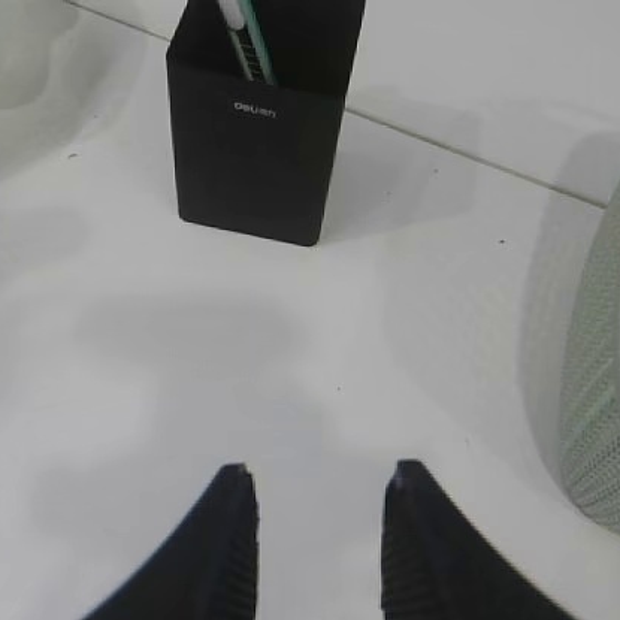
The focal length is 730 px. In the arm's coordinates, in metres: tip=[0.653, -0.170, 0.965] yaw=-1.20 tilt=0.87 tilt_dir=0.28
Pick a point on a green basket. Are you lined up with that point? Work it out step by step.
Green basket: at (619, 389)
Spot straight below the gripper: (258, 597)
Error right in the image ≈ 0.117 m
Error up in the image ≈ 0.058 m
Image right, in the arm's axes = (cos(yaw), sin(yaw)) = (cos(-1.20), sin(-1.20)) = (0.362, -0.932)
Image up, in the arm's axes = (-sin(yaw), cos(yaw)) = (0.932, 0.362)
Move = error right × image right + error up × image up = 0.117 × (0.362, -0.932) + 0.058 × (0.932, 0.362) = (0.096, -0.088) m
Goal = tip + move = (0.653, -0.170) + (0.096, -0.088) = (0.749, -0.258) m
Distance to move = √(0.096² + (-0.088)²) = 0.130 m
Lined up (within 0.02 m)? 0.130 ≥ 0.02, so no
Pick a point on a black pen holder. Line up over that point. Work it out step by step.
Black pen holder: at (265, 127)
Spot straight below the gripper: (258, 597)
Error right in the image ≈ -0.004 m
Error up in the image ≈ 0.184 m
Image right, in the arm's axes = (cos(yaw), sin(yaw)) = (cos(-1.20), sin(-1.20)) = (0.362, -0.932)
Image up, in the arm's axes = (-sin(yaw), cos(yaw)) = (0.932, 0.362)
Move = error right × image right + error up × image up = -0.004 × (0.362, -0.932) + 0.184 × (0.932, 0.362) = (0.170, 0.070) m
Goal = tip + move = (0.653, -0.170) + (0.170, 0.070) = (0.823, -0.100) m
Distance to move = √(0.170² + 0.070²) = 0.184 m
Lined up before moving (within 0.02 m)? 0.184 ≥ 0.02, so no
